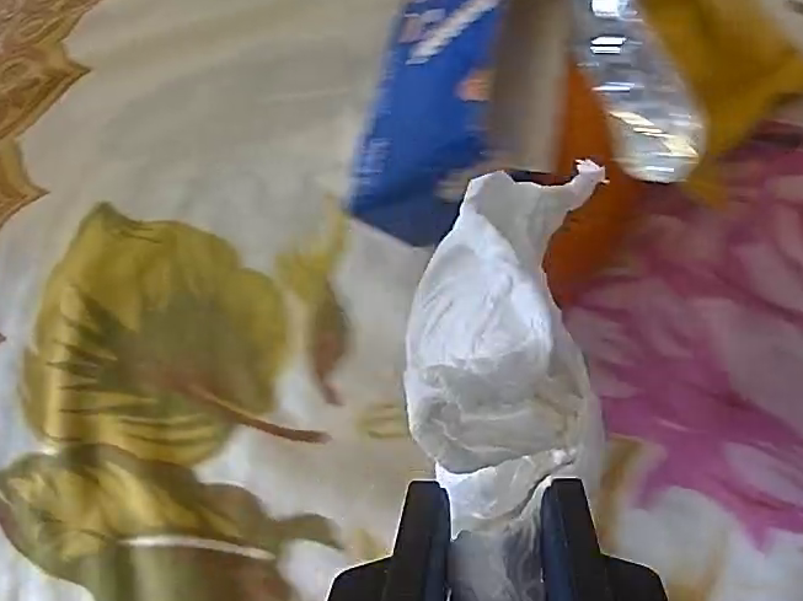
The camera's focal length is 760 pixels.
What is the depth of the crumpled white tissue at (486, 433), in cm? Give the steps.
Real size ≈ 3.2 cm
Endpoints: (410, 433), (604, 433)
Size in pixels = 604 − 410 = 194 px
Distance from the camera = focal length × real size ÷ size in pixels = 760 × 3.2 ÷ 194 = 12.5 cm
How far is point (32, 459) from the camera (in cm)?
19.6
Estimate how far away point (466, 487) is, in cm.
12.0
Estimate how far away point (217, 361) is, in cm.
20.1
